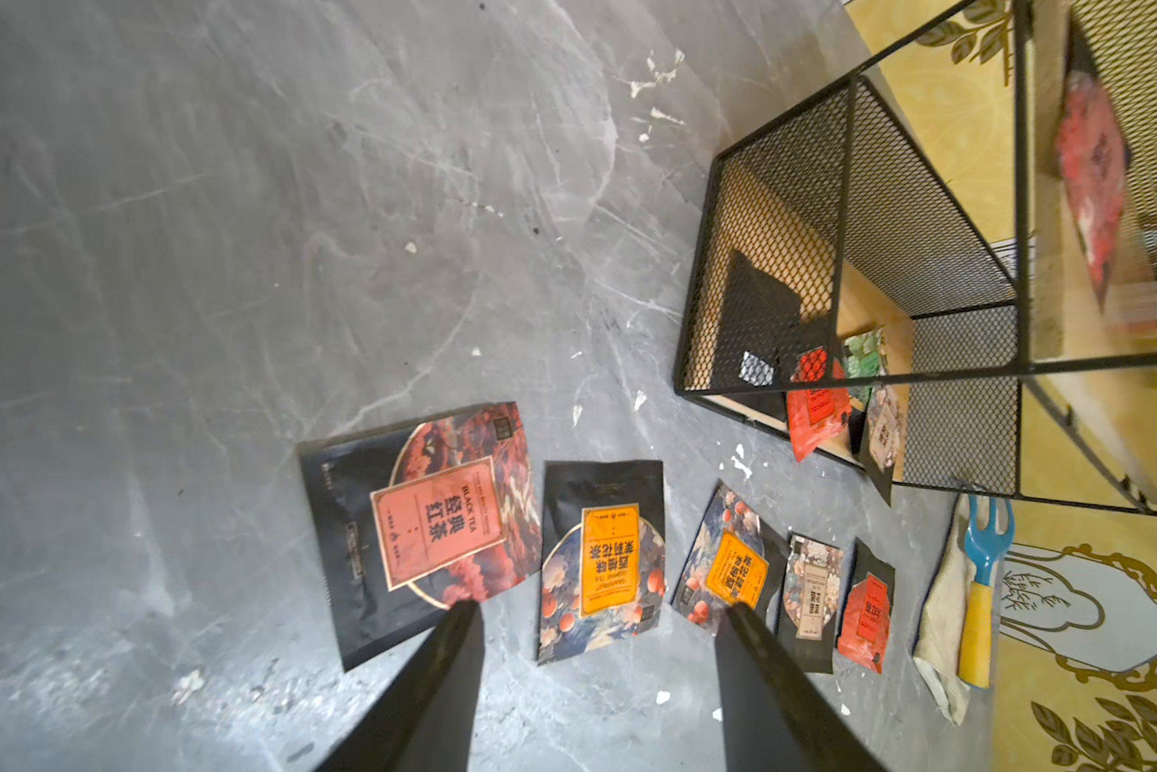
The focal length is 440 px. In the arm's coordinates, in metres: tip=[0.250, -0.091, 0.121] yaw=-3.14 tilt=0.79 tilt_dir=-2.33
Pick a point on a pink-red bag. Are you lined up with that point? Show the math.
Pink-red bag: pixel (438, 520)
Going straight down, the gripper lands at: (442, 519)
Error right in the picture ≈ -0.002 m
Error up in the picture ≈ 0.000 m
Picture right, in the arm's axes = (cos(yaw), sin(yaw)) = (cos(-3.14), sin(-3.14)) = (-1.000, -0.002)
Picture up, in the arm's axes = (-sin(yaw), cos(yaw)) = (0.002, -1.000)
Move = error right × picture right + error up × picture up = -0.002 × (-1.000, -0.002) + 0.000 × (0.002, -1.000) = (0.002, 0.000) m
New position = tip + move = (0.250, -0.091) + (0.002, 0.000) = (0.252, -0.091) m
Length of the move = √(0.002² + 0.000²) = 0.002 m
Lined up (within 0.02 m)? 0.002 < 0.02, so yes
